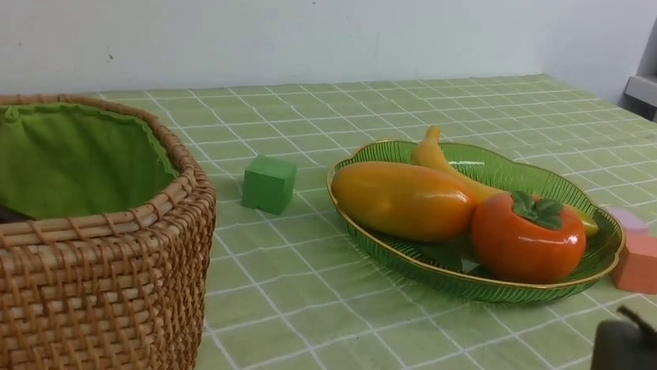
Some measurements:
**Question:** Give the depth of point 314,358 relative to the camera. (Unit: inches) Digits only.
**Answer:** 17.0

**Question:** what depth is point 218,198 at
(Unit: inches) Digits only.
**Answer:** 23.4

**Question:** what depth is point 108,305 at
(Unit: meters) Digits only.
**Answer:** 0.317

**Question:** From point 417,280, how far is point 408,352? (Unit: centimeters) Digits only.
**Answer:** 7.6

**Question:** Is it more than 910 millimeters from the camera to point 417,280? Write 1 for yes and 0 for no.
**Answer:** 0

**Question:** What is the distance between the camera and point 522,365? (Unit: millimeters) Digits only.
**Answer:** 449

